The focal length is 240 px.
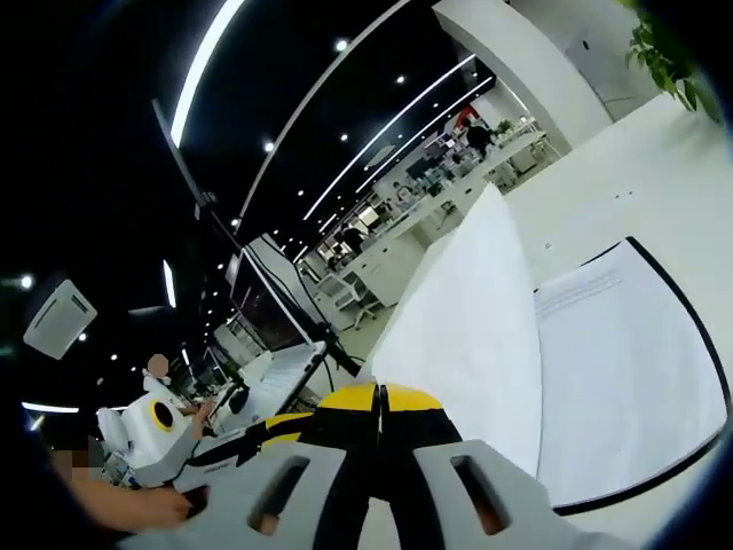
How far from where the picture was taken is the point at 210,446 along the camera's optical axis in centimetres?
13.6

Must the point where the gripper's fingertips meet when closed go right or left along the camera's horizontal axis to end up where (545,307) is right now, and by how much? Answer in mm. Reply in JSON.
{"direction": "right", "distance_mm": 225}

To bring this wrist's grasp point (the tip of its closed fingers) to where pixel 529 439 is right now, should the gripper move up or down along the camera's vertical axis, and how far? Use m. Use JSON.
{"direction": "down", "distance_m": 0.075}

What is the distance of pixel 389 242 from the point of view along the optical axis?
8.874 feet

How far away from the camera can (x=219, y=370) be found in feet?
3.543

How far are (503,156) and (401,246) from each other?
1505 mm

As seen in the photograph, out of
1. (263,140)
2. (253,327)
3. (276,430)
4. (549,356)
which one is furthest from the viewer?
(263,140)

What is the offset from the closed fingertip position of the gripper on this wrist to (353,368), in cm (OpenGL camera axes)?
(-6.5, -17.7, -50.0)

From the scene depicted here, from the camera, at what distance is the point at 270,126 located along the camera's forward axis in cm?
234.0

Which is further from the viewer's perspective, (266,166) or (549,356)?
(266,166)

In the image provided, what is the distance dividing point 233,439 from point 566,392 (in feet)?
0.985

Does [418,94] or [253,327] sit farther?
[418,94]

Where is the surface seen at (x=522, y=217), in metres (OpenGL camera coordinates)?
(0.408, 0.176, -0.567)

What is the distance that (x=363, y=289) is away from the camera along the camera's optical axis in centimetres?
319.9

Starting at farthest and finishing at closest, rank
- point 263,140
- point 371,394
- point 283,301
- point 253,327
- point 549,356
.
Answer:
point 263,140 → point 253,327 → point 283,301 → point 549,356 → point 371,394

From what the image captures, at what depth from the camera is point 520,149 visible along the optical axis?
5.698 ft

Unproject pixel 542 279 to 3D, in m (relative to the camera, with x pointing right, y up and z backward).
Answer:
(0.272, 0.002, -0.329)

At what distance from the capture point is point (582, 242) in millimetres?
297

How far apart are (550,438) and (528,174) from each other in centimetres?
461.2

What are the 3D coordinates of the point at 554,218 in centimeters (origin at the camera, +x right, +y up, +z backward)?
(40.5, 14.0, -42.4)

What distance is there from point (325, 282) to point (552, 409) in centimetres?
326.5

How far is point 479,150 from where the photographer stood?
11.747 ft

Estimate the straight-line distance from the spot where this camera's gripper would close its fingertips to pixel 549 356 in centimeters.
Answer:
20.5

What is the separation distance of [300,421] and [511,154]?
2.561m

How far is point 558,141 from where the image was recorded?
1.754 meters

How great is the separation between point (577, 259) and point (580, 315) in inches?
5.16

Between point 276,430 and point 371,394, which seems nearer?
point 371,394
